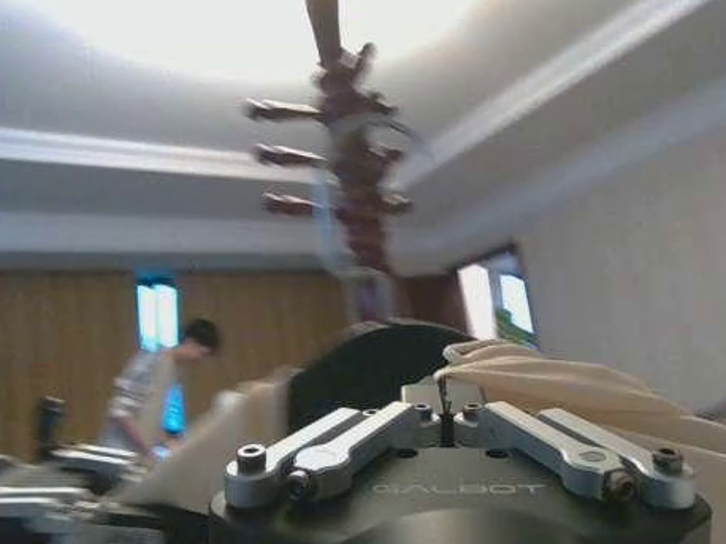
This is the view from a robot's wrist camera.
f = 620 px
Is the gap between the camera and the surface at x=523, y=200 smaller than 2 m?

no

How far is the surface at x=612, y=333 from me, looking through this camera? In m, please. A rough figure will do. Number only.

4.1

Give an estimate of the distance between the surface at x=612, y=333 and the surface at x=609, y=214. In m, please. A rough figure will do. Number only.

0.8

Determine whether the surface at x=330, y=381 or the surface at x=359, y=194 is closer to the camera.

surface at x=330, y=381

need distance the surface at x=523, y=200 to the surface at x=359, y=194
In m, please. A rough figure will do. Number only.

4.0

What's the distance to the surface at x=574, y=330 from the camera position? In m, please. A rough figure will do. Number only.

4.4

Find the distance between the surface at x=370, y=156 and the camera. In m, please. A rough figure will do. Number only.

1.1

